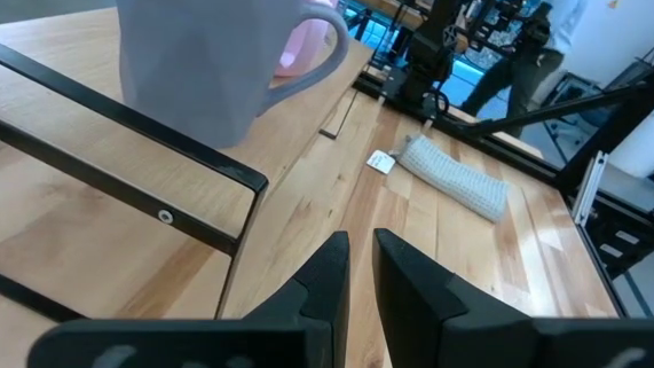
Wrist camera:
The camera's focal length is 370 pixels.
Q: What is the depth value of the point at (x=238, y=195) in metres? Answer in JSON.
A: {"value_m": 0.194}
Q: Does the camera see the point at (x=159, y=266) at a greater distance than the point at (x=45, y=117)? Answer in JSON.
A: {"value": true}
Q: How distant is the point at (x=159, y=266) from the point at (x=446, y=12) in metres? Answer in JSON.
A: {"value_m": 0.604}
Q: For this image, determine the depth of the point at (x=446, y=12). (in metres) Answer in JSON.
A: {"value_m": 0.641}
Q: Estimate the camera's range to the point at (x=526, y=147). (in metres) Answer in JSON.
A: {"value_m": 0.890}
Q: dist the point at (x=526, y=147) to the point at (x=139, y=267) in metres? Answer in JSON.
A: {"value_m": 0.877}
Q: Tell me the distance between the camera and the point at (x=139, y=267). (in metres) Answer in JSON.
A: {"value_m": 0.307}
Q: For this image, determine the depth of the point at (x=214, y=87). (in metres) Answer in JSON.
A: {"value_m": 0.181}
